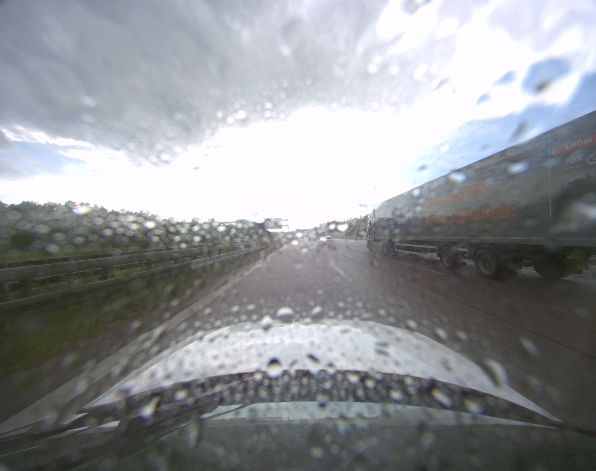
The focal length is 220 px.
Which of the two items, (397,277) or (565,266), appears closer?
(565,266)

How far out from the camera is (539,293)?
214 inches

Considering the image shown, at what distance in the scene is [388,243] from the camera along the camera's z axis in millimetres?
15626

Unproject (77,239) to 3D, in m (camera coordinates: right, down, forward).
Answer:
(-54.88, 1.28, 54.47)

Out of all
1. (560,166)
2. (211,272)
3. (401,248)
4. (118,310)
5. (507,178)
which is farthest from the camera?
(401,248)

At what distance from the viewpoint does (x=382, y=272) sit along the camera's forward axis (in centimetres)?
896

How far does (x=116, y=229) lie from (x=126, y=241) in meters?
6.66

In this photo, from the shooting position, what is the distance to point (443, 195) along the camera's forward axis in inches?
376

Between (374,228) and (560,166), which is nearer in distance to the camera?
(560,166)

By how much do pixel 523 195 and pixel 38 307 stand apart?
10.4 meters

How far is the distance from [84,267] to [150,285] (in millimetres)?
1819

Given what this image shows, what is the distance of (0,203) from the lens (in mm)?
52260

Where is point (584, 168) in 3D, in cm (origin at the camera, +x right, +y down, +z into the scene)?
(604, -138, 478)

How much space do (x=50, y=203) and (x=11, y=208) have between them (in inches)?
258

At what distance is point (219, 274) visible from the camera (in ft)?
29.3

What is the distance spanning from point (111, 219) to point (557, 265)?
253 ft

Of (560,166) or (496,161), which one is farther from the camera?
(496,161)

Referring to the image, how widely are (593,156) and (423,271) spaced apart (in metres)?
5.41

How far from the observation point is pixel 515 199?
6.38 m

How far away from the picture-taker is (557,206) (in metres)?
5.28

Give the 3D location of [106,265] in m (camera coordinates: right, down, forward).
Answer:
(-4.02, 0.62, 4.57)

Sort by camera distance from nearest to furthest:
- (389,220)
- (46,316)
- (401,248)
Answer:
(46,316), (401,248), (389,220)

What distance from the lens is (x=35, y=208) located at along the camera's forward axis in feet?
184
